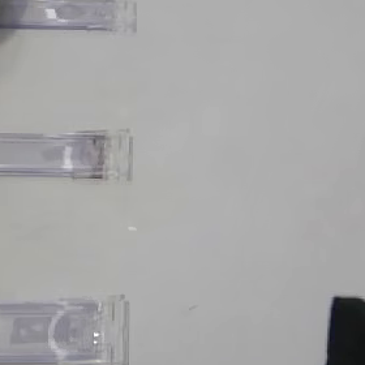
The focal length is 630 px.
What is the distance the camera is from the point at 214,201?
1.315 ft

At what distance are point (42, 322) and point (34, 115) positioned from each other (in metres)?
0.159

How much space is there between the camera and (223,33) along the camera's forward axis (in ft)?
1.653

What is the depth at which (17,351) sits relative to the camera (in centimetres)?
33.0

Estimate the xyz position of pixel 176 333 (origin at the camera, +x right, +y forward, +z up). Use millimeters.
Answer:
(-3, 343, -82)

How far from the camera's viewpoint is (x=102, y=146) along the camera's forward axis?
1.391ft

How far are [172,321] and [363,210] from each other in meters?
0.142

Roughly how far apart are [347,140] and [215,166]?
93mm

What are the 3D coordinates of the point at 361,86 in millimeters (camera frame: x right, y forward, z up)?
(129, 473, 69)

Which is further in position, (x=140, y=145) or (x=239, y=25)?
(x=239, y=25)

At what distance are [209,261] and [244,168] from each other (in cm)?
7.6

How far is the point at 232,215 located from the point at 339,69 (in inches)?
6.30

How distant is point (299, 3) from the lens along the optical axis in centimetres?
53.2

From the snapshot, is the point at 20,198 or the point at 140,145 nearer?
the point at 20,198

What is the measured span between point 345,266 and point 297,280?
0.101ft

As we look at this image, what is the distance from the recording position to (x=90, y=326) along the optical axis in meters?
0.342

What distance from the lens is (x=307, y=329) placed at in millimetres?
349

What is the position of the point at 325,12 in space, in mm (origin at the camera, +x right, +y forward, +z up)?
(114, 527, 136)

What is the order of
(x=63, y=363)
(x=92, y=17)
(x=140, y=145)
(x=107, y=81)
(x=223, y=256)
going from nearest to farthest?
(x=63, y=363), (x=223, y=256), (x=140, y=145), (x=107, y=81), (x=92, y=17)

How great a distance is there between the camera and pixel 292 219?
395 millimetres

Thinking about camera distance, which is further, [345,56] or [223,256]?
[345,56]

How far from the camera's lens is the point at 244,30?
1.665ft

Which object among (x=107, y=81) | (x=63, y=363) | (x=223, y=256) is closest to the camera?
(x=63, y=363)
